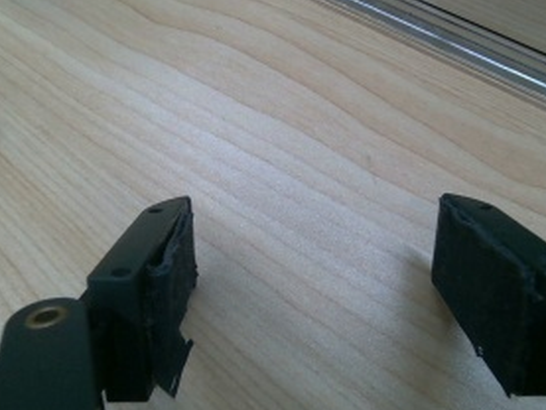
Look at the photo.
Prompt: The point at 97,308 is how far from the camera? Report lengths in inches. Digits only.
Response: 2.5

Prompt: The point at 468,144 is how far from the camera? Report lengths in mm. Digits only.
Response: 128

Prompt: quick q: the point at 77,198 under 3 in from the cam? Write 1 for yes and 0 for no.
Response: 0

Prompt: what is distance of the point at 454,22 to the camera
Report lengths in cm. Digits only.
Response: 15.2

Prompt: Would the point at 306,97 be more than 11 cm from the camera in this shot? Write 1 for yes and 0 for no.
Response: 1

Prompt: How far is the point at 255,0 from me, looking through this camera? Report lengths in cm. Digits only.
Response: 16.3

